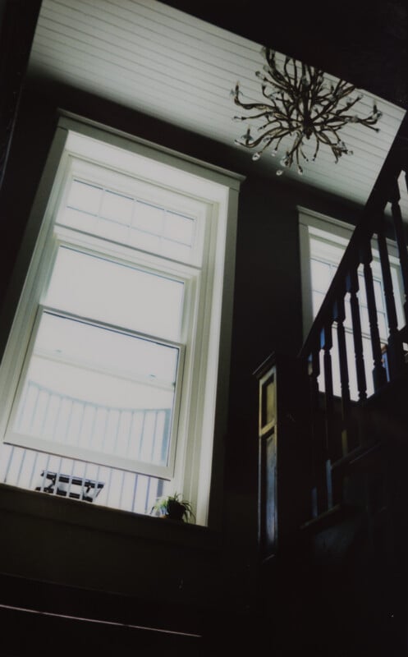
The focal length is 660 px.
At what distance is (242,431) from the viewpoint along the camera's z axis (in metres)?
4.29

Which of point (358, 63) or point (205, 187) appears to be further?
point (205, 187)

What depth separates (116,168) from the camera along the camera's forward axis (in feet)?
17.4

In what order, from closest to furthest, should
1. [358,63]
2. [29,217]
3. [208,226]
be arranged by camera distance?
[358,63], [29,217], [208,226]

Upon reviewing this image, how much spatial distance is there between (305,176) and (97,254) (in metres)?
2.10

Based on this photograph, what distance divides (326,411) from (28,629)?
4.70 ft

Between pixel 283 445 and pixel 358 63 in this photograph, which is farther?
pixel 283 445

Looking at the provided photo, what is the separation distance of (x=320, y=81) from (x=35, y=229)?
81.6 inches

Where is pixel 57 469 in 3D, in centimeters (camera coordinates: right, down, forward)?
(-88, 84, 396)

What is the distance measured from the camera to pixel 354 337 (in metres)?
2.74

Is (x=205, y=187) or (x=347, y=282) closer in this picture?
(x=347, y=282)

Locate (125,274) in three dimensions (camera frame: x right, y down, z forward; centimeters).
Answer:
(-58, -40, 491)

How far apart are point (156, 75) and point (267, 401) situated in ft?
9.89

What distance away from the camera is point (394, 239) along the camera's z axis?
19.8 ft

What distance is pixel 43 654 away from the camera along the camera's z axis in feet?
6.88

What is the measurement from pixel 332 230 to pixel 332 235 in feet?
0.14

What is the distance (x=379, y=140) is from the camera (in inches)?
217

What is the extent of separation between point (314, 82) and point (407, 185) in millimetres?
2006

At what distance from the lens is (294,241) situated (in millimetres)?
5484

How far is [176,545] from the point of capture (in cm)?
378

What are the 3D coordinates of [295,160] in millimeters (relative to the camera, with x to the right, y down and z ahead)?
(784, -1445, 5719)

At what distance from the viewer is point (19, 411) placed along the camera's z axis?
400 centimetres

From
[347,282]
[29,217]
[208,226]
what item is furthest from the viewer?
[208,226]
